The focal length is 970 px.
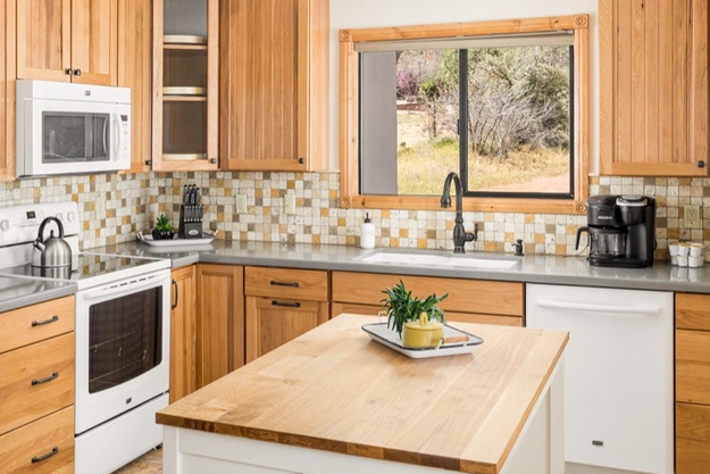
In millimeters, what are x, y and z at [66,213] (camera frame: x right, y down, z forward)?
(-1446, -119, 4783)

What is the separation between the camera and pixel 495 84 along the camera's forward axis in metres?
5.12

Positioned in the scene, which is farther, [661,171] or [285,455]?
[661,171]

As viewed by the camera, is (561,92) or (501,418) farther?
(561,92)

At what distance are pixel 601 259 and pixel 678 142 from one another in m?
0.60

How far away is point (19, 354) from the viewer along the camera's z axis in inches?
137

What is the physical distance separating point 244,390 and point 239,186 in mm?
3343

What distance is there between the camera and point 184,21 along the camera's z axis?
513 centimetres

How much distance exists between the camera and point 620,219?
4.54 metres

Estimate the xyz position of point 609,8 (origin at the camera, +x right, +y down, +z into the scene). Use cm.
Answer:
(110, -99, 452)

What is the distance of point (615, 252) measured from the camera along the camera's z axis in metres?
4.59

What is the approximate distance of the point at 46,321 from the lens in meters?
3.64

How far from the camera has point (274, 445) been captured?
1928 millimetres

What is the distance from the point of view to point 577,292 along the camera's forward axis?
426 cm

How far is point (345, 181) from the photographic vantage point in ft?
17.4

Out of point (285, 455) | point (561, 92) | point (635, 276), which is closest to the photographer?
point (285, 455)

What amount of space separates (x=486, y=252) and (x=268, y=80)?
4.69 feet

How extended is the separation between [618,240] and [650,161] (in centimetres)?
37

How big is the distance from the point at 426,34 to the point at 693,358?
212cm

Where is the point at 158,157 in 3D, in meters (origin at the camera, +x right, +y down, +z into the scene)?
(-1.02, -0.41, 5.03)

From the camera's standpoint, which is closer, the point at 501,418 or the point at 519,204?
the point at 501,418

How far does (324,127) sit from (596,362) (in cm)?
192

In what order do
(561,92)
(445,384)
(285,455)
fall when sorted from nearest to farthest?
(285,455)
(445,384)
(561,92)
